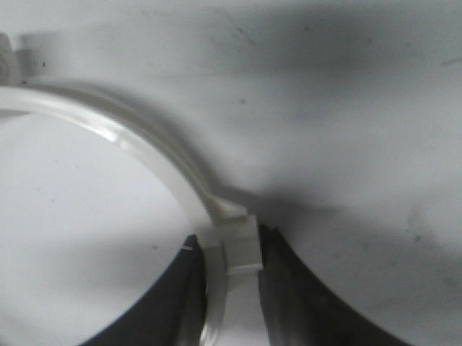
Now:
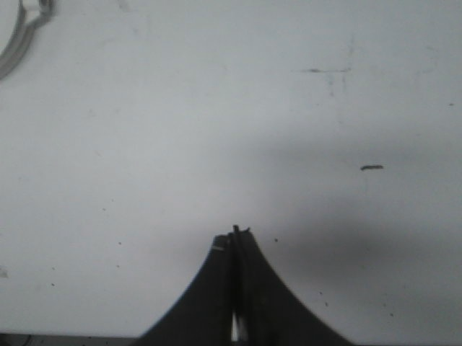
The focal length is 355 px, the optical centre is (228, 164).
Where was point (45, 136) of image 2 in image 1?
out of view
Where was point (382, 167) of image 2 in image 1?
out of view
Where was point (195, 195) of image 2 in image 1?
out of view
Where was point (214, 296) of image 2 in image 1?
on the gripper
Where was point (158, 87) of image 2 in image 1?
out of view
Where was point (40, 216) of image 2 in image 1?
out of view
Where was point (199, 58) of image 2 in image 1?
out of view
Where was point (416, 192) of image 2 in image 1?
out of view
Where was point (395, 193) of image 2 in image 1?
out of view
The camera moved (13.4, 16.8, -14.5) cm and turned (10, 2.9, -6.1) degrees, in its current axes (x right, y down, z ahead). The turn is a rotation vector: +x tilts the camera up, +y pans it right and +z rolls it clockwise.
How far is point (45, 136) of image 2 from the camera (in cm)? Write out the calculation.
In image 1: out of view, so can't triangulate
Depth by eye ≈ 27.2 cm
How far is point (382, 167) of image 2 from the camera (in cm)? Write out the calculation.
In image 1: out of view, so can't triangulate
Depth by eye ≈ 26.0 cm
